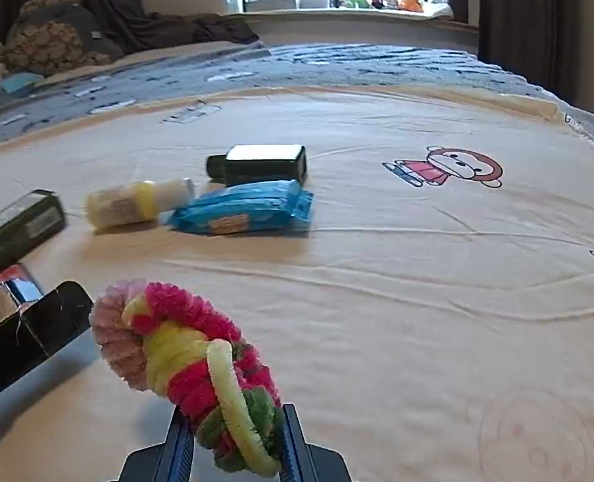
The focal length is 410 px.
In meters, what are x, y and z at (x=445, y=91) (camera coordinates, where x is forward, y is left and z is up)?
(0.565, -0.230, 0.234)

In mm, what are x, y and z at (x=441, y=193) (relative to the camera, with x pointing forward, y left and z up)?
(308, -115, 41)

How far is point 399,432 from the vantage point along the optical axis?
14.1cm

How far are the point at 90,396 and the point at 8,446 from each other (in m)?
0.048

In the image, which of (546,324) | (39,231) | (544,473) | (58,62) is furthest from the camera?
(58,62)

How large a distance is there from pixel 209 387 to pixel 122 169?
350mm

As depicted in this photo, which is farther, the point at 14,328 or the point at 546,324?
the point at 546,324

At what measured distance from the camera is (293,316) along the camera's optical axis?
0.198 m

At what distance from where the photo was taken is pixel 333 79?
0.649 metres

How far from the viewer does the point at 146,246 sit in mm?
261

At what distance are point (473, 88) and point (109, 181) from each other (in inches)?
22.39

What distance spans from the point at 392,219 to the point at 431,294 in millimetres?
79

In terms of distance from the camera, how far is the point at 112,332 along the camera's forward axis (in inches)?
4.54

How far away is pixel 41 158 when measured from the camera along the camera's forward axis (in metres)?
0.486

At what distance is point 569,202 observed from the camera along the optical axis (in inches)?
11.95

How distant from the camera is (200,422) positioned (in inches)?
3.75

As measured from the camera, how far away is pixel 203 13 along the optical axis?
1508 millimetres

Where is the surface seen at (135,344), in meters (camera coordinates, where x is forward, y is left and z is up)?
(0.114, 0.049, -0.031)

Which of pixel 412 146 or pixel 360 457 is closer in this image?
pixel 360 457

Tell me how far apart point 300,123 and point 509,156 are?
23.5 centimetres

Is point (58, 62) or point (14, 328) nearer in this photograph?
point (14, 328)

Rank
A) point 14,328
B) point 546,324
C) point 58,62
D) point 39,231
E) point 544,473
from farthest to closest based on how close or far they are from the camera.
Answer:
point 58,62 → point 39,231 → point 546,324 → point 14,328 → point 544,473

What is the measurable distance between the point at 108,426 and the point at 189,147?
1.090 feet
